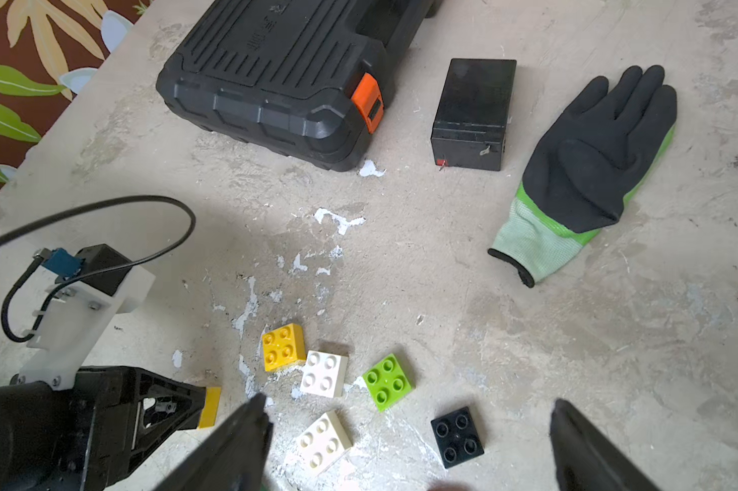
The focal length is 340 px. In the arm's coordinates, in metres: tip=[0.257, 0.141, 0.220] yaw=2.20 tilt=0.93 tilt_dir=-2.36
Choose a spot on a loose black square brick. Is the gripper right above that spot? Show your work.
Loose black square brick: pixel (458, 436)
Going straight down, the gripper lands at: (454, 410)
Error right in the picture: about 0.001 m
Error up in the picture: about -0.016 m
Picture right, in the arm's axes = (cos(yaw), sin(yaw)) = (cos(2.20), sin(2.20)) = (-0.589, 0.808)
Picture up, in the arm's axes = (-sin(yaw), cos(yaw)) = (-0.808, -0.589)
Move = error right * picture right + error up * picture up = 0.001 * (-0.589, 0.808) + (-0.016) * (-0.808, -0.589) = (0.012, 0.010) m
Goal = tip + move = (0.257, 0.141) + (0.012, 0.010) = (0.269, 0.151) m
Distance to move = sqrt(0.012^2 + 0.010^2) = 0.016 m
Lined up (within 0.02 m)? 0.016 < 0.02, so yes
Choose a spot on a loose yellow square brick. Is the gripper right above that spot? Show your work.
Loose yellow square brick: pixel (282, 345)
Going straight down, the gripper lands at: (454, 410)
Error right in the picture: about -0.155 m
Error up in the picture: about 0.049 m
Picture right, in the arm's axes = (cos(yaw), sin(yaw)) = (cos(2.20), sin(2.20)) = (-0.589, 0.808)
Picture up, in the arm's axes = (-sin(yaw), cos(yaw)) = (-0.808, -0.589)
Move = error right * picture right + error up * picture up = -0.155 * (-0.589, 0.808) + 0.049 * (-0.808, -0.589) = (0.052, -0.154) m
Goal = tip + move = (0.257, 0.141) + (0.052, -0.154) = (0.309, -0.013) m
Distance to move = sqrt(0.052^2 + (-0.154)^2) = 0.163 m
Lined up (within 0.02 m)? 0.163 >= 0.02, so no
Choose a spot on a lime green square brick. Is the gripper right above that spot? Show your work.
Lime green square brick: pixel (388, 381)
Going straight down, the gripper lands at: (454, 410)
Error right in the picture: about -0.053 m
Error up in the picture: about 0.020 m
Picture right, in the arm's axes = (cos(yaw), sin(yaw)) = (cos(2.20), sin(2.20)) = (-0.589, 0.808)
Picture up, in the arm's axes = (-sin(yaw), cos(yaw)) = (-0.808, -0.589)
Move = error right * picture right + error up * picture up = -0.053 * (-0.589, 0.808) + 0.020 * (-0.808, -0.589) = (0.015, -0.055) m
Goal = tip + move = (0.257, 0.141) + (0.015, -0.055) = (0.272, 0.086) m
Distance to move = sqrt(0.015^2 + (-0.055)^2) = 0.057 m
Lined up (within 0.02 m)? 0.057 >= 0.02, so no
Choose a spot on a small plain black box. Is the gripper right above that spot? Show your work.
Small plain black box: pixel (475, 115)
Going straight down, the gripper lands at: (454, 410)
Error right in the picture: about 0.037 m
Error up in the picture: about 0.239 m
Picture right, in the arm's axes = (cos(yaw), sin(yaw)) = (cos(2.20), sin(2.20)) = (-0.589, 0.808)
Picture up, in the arm's axes = (-sin(yaw), cos(yaw)) = (-0.808, -0.589)
Move = error right * picture right + error up * picture up = 0.037 * (-0.589, 0.808) + 0.239 * (-0.808, -0.589) = (-0.215, -0.111) m
Goal = tip + move = (0.257, 0.141) + (-0.215, -0.111) = (0.042, 0.030) m
Distance to move = sqrt((-0.215)^2 + (-0.111)^2) = 0.242 m
Lined up (within 0.02 m)? 0.242 >= 0.02, so no
